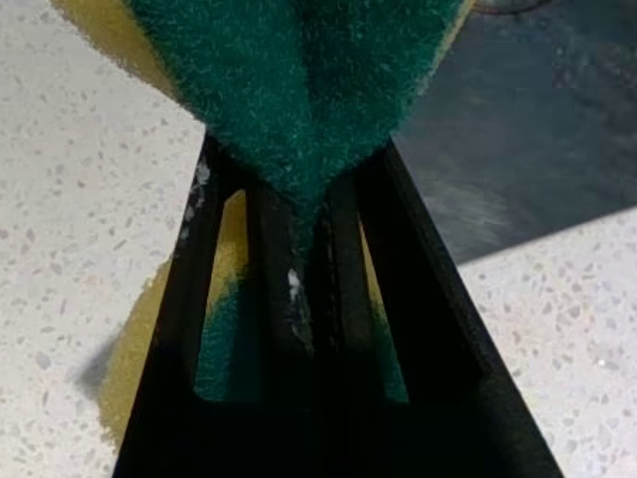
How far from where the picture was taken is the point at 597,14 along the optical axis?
686 mm

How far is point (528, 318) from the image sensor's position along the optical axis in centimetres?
33.9

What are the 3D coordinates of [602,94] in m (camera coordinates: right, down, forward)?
(0.195, -0.102, 0.662)

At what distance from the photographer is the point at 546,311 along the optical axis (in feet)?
1.117

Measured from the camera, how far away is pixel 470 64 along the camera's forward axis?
66.8cm

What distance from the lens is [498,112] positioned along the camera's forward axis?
65.1cm

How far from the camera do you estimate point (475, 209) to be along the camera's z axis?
62.7 cm

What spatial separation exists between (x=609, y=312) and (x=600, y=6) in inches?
16.24

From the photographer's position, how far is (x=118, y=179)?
1.133ft

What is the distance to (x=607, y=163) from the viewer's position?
63.9cm

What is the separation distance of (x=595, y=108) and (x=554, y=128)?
0.034 meters

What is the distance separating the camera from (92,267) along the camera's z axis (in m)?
0.331

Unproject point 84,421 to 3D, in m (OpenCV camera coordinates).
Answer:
(-0.079, 0.061, 0.310)

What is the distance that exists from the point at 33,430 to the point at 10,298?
0.157 ft

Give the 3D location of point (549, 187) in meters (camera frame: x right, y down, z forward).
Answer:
(0.150, -0.035, 0.629)

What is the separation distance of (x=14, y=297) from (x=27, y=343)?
0.018 meters
